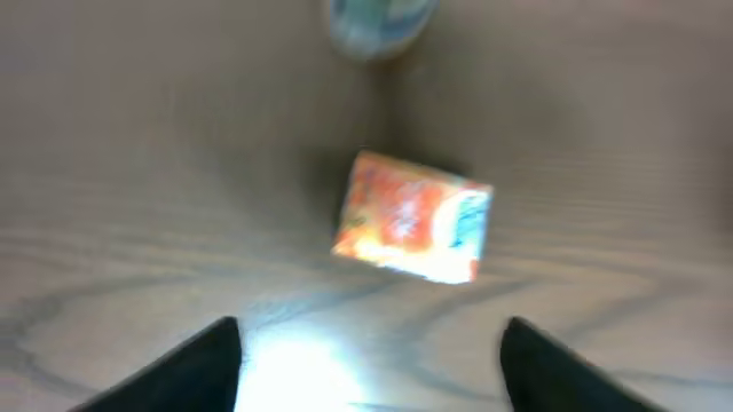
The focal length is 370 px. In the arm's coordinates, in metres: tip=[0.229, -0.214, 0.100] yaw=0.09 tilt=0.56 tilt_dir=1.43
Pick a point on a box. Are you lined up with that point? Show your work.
Box: pixel (416, 210)
Going straight down, the gripper lands at: (337, 284)
Offset right in the picture ≈ 0.034 m
Offset up in the picture ≈ 0.040 m
Picture right, in the arm's axes = (cos(yaw), sin(yaw)) = (cos(0.09), sin(0.09)) = (0.996, 0.090)
Picture up, in the arm's axes = (-sin(yaw), cos(yaw)) = (-0.090, 0.996)
Move = offset right · picture right + offset up · picture up = 0.034 · (0.996, 0.090) + 0.040 · (-0.090, 0.996) = (0.030, 0.043) m
Target = tip + move = (0.229, -0.214) + (0.030, 0.043) = (0.259, -0.171) m
Distance to move = √(0.030² + 0.043²) = 0.052 m
Lined up (within 0.02 m)? 0.052 ≥ 0.02, so no
